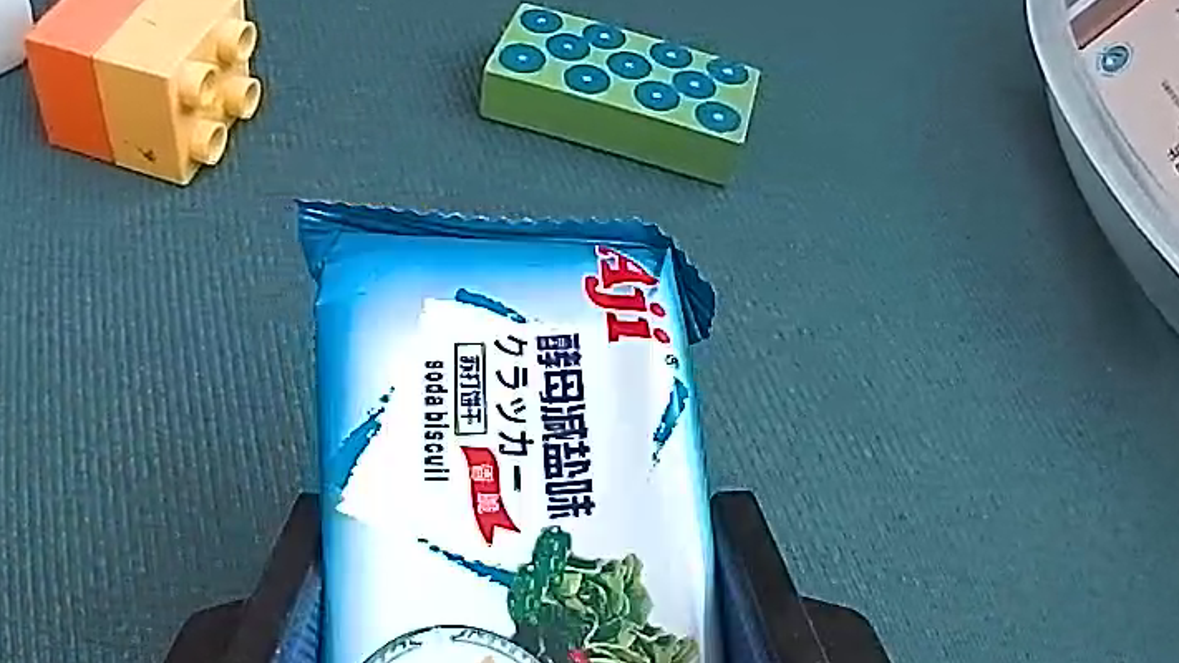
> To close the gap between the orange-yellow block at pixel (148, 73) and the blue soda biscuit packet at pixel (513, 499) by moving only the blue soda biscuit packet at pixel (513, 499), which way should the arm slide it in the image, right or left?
Left
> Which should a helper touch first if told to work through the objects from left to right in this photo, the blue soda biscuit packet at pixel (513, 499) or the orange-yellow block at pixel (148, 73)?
The orange-yellow block
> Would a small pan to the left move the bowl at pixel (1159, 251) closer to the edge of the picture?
Yes
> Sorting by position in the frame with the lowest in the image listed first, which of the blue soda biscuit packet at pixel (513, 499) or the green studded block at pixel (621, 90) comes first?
The blue soda biscuit packet
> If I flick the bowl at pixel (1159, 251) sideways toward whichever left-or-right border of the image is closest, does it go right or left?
Right
